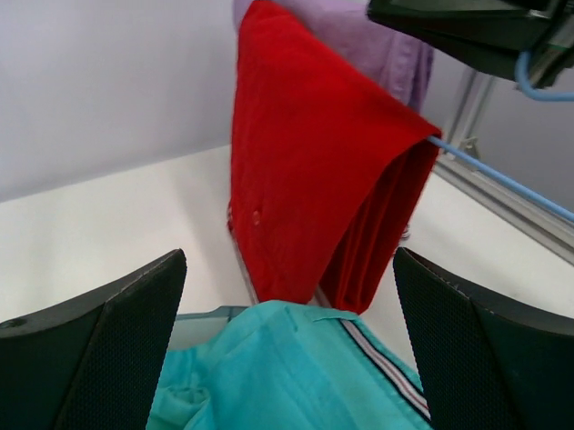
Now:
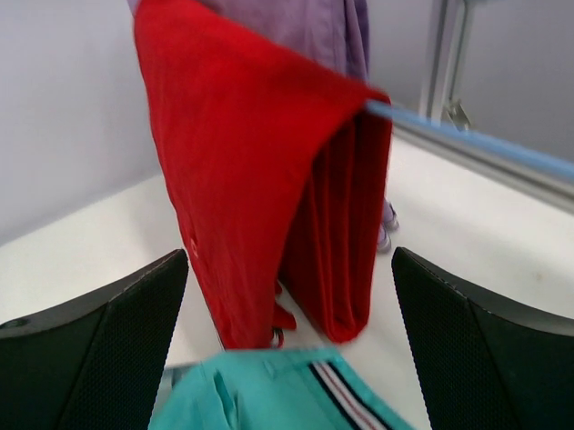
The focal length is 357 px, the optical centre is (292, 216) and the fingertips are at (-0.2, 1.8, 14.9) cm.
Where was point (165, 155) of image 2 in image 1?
[248, 141]
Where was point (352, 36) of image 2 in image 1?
[419, 81]
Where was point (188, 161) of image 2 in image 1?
[273, 151]
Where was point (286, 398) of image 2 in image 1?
[323, 337]
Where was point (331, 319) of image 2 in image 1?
[342, 297]
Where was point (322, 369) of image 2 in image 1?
[348, 325]
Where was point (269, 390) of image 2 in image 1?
[309, 331]
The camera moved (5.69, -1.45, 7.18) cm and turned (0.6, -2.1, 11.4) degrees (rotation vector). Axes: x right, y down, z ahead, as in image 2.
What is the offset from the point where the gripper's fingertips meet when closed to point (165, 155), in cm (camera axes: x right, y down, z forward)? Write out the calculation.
In image 1: (248, 141)
Lens distortion: small
Without the rotation = (248, 141) rotated by (-0.6, 2.1, -11.4) degrees = (248, 154)
Disparity in x = 248 − 165 = 83 px
Pixels from centre = 248 − 292 = -44 px
Depth = (focal length × move right − pixels from centre × move ahead) / disparity = (357 × 5.69 − (-44) × 7.18) / 83 = (2031.33 − (-315.92)) / 83 = 2347.25 / 83 = 28.3 cm
Right of the camera = (x − centre x) × depth / focal length = (165 − 292) × 28.3 / 357 = -10.1 cm
Down from the camera = (y − centre y) × depth / focal length = (155 − 216) × 28.3 / 357 = -4.8 cm
From the fingertips = (right, down, depth) − fingertips = (-10.1, -4.8, 28.3) − (-0.2, 1.8, 14.9) = (-9.9, -6.6, 13.4) cm
Would closing now pinch that exact spot? no
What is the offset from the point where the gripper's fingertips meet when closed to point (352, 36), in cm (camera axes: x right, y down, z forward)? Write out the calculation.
In image 1: (419, 81)
Lens distortion: small
Without the rotation = (419, 81) rotated by (-0.6, 2.1, -11.4) degrees = (404, 60)
Disparity in x = 404 − 352 = 52 px
Pixels from centre = 404 − 292 = 112 px
Depth = (focal length × move right − pixels from centre × move ahead) / disparity = (357 × 5.69 − 112 × 7.18) / 52 = (2031.33 − 804.16) / 52 = 1227.17 / 52 = 23.6 cm
Right of the camera ≈ 4.0 cm
Down from the camera ≈ -12.0 cm
From the fingertips = (right, down, depth) − fingertips = (4.0, -12.0, 23.6) − (-0.2, 1.8, 14.9) = (4.2, -13.8, 8.7) cm
Would closing now pinch that exact spot? no
